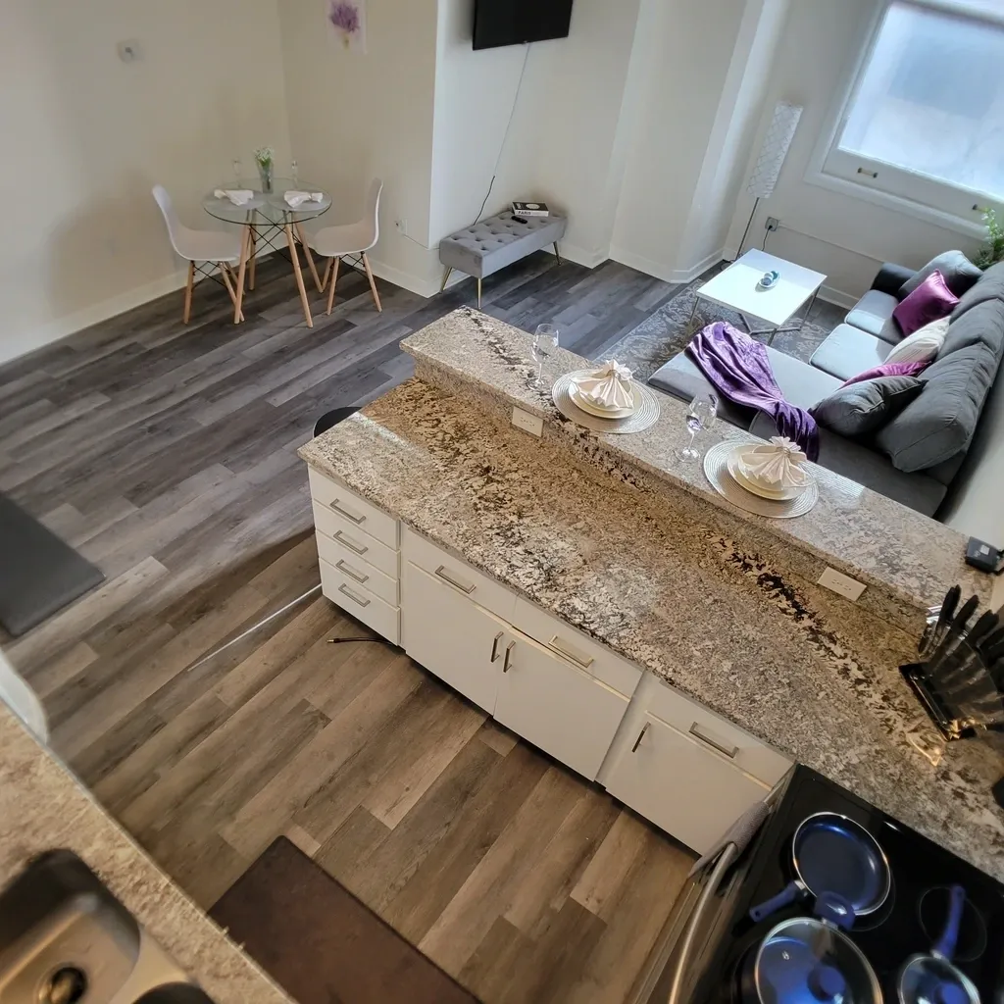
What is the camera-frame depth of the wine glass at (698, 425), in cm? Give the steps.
Edge pixels: (704, 393), (695, 459)
Actual size across the line of sight ≈ 19.8 cm
Size in the image = √((704 - 695)² + (459 - 393)²) = 67 px
Focal length ≈ 700 px
Depth = focal length · actual size / size in the image = 700 · 19.8 / 67 = 206.9 cm
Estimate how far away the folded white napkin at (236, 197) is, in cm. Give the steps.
Edge pixels: (214, 196), (254, 197)
Actual size across the line of sight ≈ 21.5 cm
Size in the image = √((254 - 214)² + (197 - 196)²) = 40 px
Depth = focal length · actual size / size in the image = 700 · 21.5 / 40 = 376.2 cm
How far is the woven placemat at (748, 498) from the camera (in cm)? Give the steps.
Edge pixels: (709, 448), (809, 512)
Actual size across the line of sight ≈ 32.7 cm
Size in the image = √((809 - 709)² + (512 - 448)²) = 119 px
Depth = focal length · actual size / size in the image = 700 · 32.7 / 119 = 192.4 cm
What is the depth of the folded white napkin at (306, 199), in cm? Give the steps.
Edge pixels: (283, 198), (322, 201)
Actual size across the line of sight ≈ 21.9 cm
Size in the image = √((322 - 283)² + (201 - 198)²) = 39 px
Depth = focal length · actual size / size in the image = 700 · 21.9 / 39 = 393.1 cm
